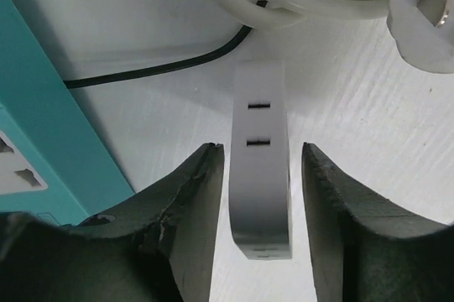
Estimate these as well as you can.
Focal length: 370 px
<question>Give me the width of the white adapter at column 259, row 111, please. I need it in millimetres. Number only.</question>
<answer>19</answer>
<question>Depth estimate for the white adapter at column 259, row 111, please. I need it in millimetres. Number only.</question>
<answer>128</answer>
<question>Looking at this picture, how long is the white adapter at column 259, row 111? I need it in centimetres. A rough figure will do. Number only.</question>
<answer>7</answer>
